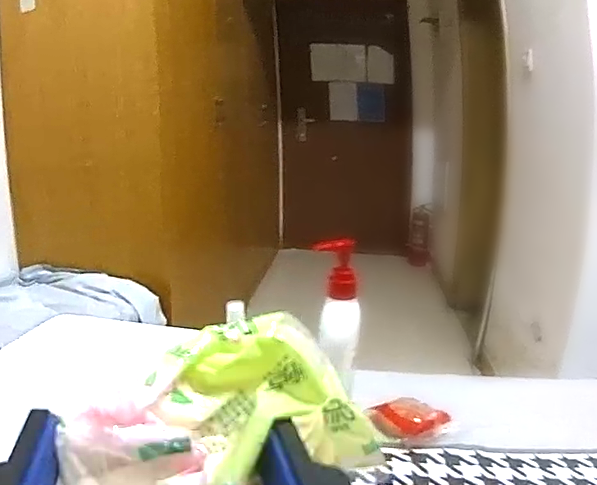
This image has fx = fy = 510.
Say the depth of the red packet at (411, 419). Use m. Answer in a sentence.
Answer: The range from the camera to the red packet at (411, 419) is 0.49 meters.
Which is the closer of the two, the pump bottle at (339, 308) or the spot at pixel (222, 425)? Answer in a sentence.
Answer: Depth-wise, of the pump bottle at (339, 308) and the spot at pixel (222, 425), the nearer is the spot at pixel (222, 425).
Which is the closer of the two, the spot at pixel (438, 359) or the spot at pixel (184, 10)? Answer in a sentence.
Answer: In this photo, of the spot at pixel (438, 359) and the spot at pixel (184, 10), the one closer to the camera is the spot at pixel (184, 10).
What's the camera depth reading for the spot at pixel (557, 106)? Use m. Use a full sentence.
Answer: The distance between the camera and the spot at pixel (557, 106) comes out to 1.47 meters.
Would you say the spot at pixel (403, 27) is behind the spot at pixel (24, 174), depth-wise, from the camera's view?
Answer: Yep
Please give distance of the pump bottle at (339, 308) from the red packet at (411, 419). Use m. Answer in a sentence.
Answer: Taking depth into account, the pump bottle at (339, 308) and the red packet at (411, 419) are 0.15 meters apart.
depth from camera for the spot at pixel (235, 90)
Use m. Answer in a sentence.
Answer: The range from the camera to the spot at pixel (235, 90) is 2.45 meters.
